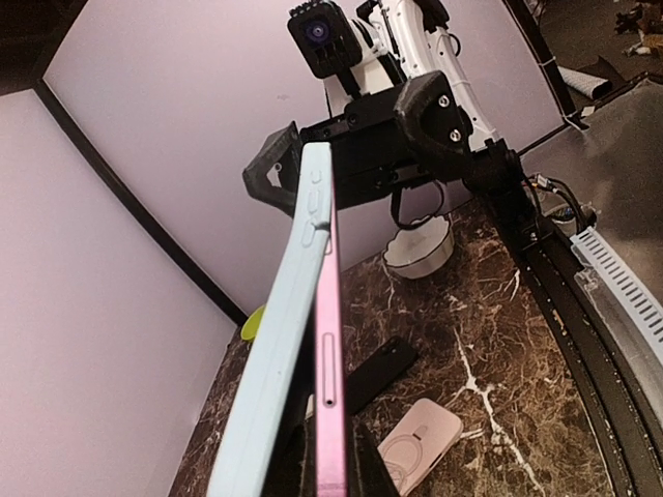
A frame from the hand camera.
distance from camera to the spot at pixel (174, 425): 677 mm
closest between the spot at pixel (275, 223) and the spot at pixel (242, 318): the spot at pixel (275, 223)
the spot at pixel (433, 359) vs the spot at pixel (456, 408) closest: the spot at pixel (456, 408)
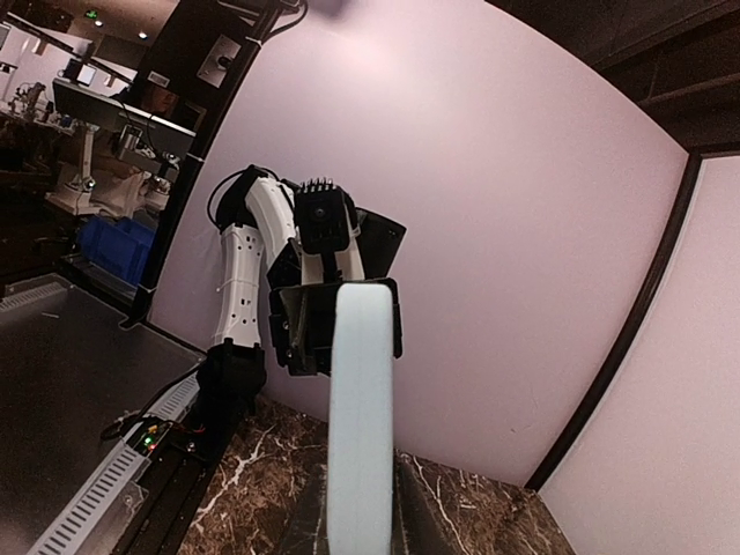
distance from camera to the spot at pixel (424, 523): 65 mm
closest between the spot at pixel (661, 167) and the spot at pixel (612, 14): the spot at pixel (661, 167)
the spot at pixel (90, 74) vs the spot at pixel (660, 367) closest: the spot at pixel (660, 367)
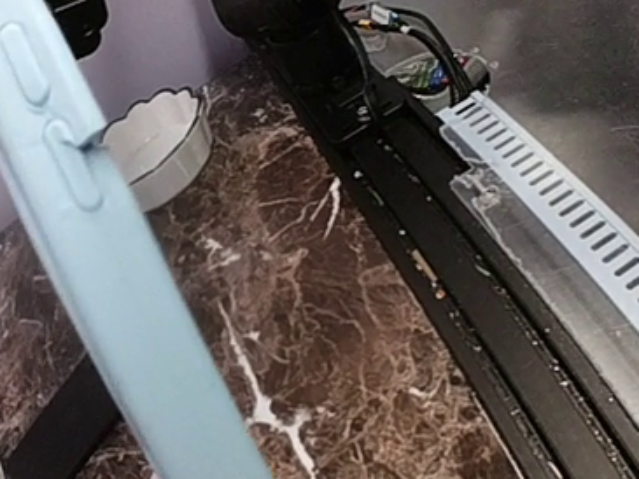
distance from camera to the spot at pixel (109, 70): 661 mm
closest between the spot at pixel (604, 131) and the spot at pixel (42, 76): the spot at pixel (42, 76)
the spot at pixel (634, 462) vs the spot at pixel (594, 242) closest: the spot at pixel (634, 462)
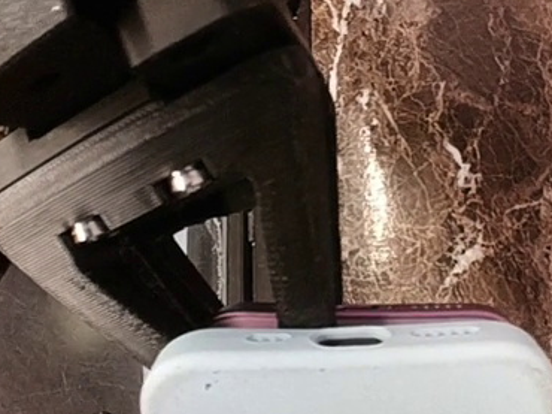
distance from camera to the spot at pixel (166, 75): 69 mm
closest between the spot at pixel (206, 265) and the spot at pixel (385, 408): the spot at pixel (385, 408)
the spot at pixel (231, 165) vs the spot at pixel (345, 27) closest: the spot at pixel (231, 165)
